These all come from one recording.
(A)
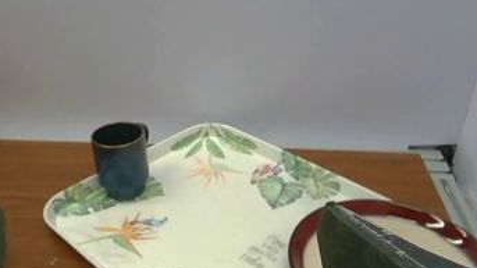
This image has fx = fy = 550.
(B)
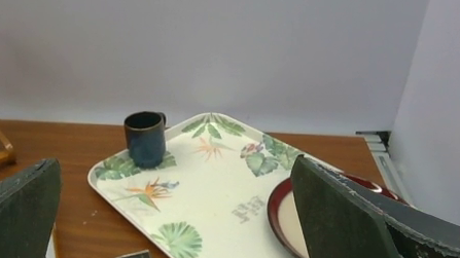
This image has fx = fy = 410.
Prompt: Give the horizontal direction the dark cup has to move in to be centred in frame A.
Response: right

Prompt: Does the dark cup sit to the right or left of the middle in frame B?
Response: left

